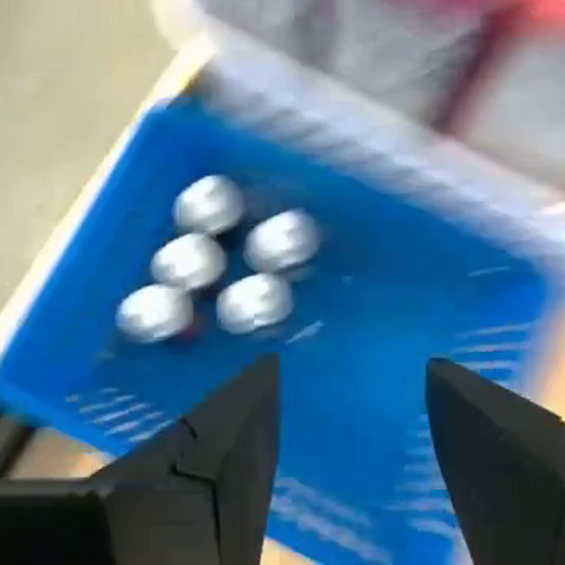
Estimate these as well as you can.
1. If the robot turned its wrist camera as little as possible so that the small white ball seen at (156, 308) ended up dead centre, would it turn left or right?
left
2. Suppose two grippers wait at opposite side edges of the image. Which one, right or left, has the shorter reach to the small white ball seen at (156, 308)?
left
